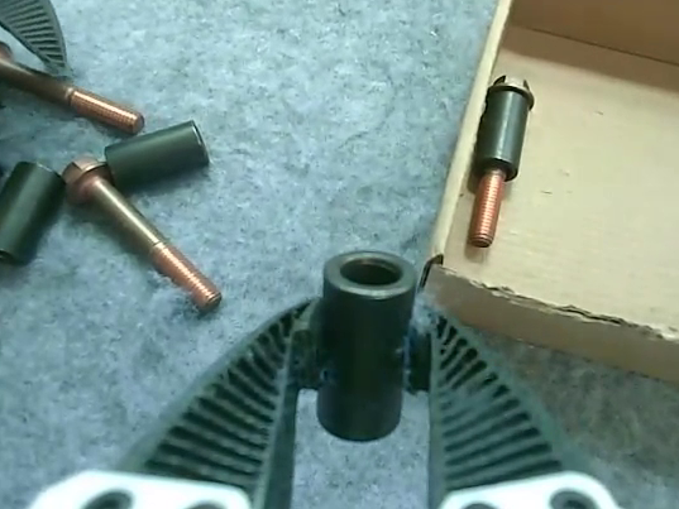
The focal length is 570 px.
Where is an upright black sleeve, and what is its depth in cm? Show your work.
Location: (366, 340)
Edge pixels: (347, 440), (371, 252)
Apparent size = sqrt((371 - 347)^2 + (440 - 252)^2) = 190 px
Real size: about 4.0 cm
Distance from the camera = focal length * real size / apparent size = 570 * 4.0 / 190 = 12.0 cm
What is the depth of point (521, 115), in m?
0.233
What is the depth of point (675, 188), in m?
0.239
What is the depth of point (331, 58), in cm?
25.9
